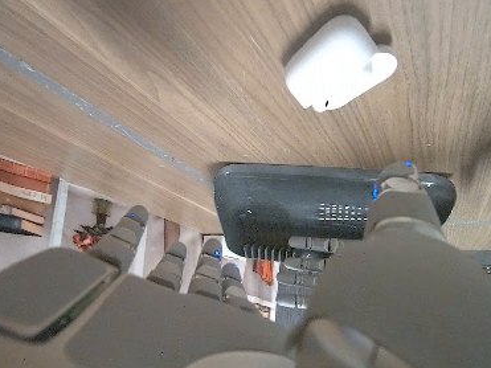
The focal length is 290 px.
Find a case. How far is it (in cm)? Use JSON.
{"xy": [340, 62], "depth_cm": 18.1}
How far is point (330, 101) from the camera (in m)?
0.210
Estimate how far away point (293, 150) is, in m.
0.333
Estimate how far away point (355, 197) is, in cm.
40.8
